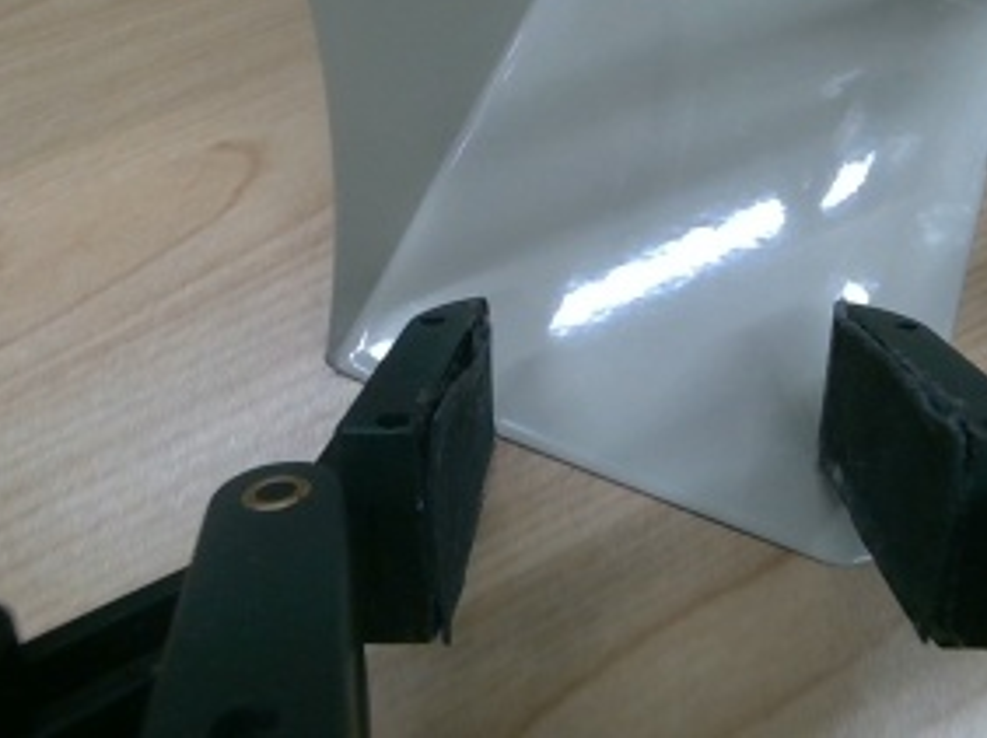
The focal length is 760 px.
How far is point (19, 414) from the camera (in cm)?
10.8
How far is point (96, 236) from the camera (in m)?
0.12
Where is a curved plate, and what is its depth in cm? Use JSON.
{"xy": [715, 173], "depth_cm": 12.4}
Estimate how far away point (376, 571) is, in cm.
7.0
